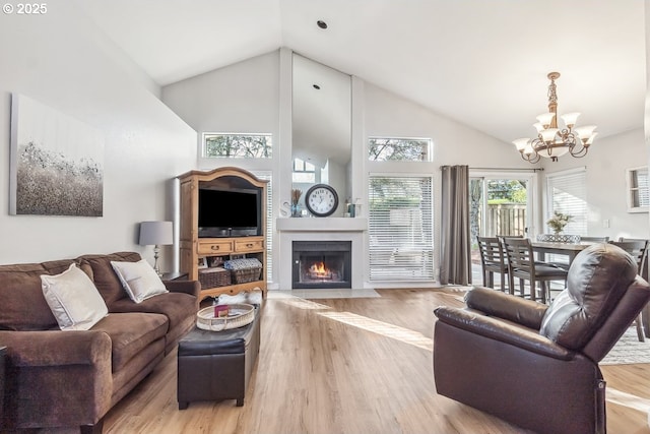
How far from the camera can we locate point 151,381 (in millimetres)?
2330

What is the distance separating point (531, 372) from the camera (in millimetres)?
1642

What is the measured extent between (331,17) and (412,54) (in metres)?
1.21

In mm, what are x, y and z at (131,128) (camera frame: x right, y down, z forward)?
(-2180, -996, 3561)

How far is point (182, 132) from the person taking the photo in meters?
4.77

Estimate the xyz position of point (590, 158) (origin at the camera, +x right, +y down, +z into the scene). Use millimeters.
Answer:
(4143, -919, 4930)

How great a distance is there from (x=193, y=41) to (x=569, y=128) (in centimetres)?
472

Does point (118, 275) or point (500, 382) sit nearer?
point (500, 382)

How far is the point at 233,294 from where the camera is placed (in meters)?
4.46

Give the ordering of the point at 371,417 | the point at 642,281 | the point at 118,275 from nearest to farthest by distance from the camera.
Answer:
1. the point at 642,281
2. the point at 371,417
3. the point at 118,275

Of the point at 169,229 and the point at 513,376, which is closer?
the point at 513,376

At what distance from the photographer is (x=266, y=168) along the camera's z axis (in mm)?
5422

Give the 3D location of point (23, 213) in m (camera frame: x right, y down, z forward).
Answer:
(-2.12, -0.02, 2.22)

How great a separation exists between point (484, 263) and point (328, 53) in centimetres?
408

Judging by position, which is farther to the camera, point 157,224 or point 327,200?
point 327,200

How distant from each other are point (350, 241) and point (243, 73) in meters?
3.45

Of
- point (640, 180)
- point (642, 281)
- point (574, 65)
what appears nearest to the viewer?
point (642, 281)

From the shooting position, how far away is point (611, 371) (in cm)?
247

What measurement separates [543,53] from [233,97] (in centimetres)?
445

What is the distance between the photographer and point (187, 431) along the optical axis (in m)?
1.75

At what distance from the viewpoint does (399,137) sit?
227 inches

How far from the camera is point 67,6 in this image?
285 cm

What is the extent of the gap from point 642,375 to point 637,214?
2820 millimetres
